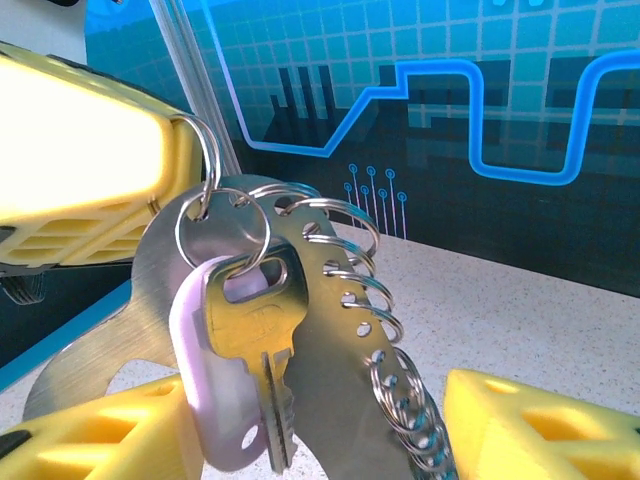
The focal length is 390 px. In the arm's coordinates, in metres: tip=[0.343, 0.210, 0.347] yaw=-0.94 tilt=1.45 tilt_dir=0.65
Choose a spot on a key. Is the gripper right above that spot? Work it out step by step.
Key: at (252, 329)
Where the gripper would land: (331, 403)
Gap right in the image ≈ -0.010 m
Gap up in the image ≈ -0.002 m
Image right, in the arm's axes = (cos(yaw), sin(yaw)) = (cos(-0.94), sin(-0.94)) = (0.590, -0.808)
Image up, in the arm's axes = (-sin(yaw), cos(yaw)) = (0.808, 0.590)
Move = gap right × image right + gap up × image up = -0.010 × (0.590, -0.808) + (-0.002) × (0.808, 0.590) = (-0.008, 0.007) m
New position = tip + move = (0.343, 0.210) + (-0.008, 0.007) = (0.335, 0.217) m
Distance to move = √((-0.008)² + 0.007²) = 0.011 m
Lined up (within 0.02 m)? 0.011 < 0.02, so yes
